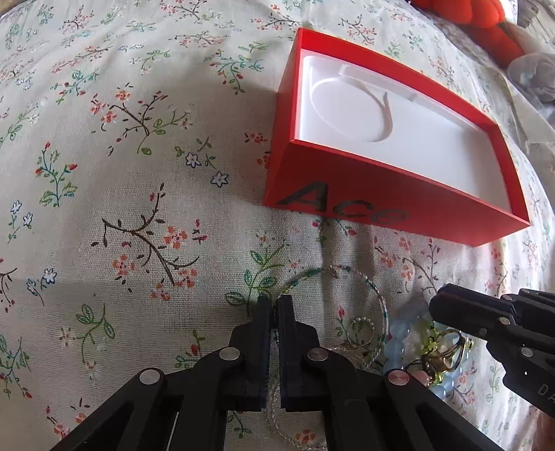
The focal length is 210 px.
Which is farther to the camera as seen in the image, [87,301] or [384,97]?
[384,97]

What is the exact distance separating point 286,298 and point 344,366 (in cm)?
4.6

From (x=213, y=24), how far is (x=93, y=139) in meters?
0.194

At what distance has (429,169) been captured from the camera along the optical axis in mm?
128

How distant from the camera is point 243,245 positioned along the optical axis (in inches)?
5.02

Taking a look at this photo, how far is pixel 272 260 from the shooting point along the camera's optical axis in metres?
0.130

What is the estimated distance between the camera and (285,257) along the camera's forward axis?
132mm

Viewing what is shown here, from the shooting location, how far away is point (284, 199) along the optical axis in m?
0.126

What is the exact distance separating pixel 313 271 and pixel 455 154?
0.415 ft

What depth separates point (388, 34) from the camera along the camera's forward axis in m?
0.254

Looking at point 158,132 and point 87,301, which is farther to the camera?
point 158,132

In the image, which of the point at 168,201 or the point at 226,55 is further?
the point at 226,55

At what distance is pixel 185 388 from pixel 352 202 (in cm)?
10.7

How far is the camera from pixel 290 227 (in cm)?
13.9

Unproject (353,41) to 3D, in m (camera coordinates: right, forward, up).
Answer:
(0.096, 0.245, 0.244)

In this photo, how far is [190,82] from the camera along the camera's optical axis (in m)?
0.148

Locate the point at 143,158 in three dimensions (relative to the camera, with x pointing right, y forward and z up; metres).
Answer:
(-0.075, 0.122, 0.042)

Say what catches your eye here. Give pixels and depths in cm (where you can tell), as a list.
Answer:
- green bead strand (383,309)
- red box (389,205): 12.0 cm
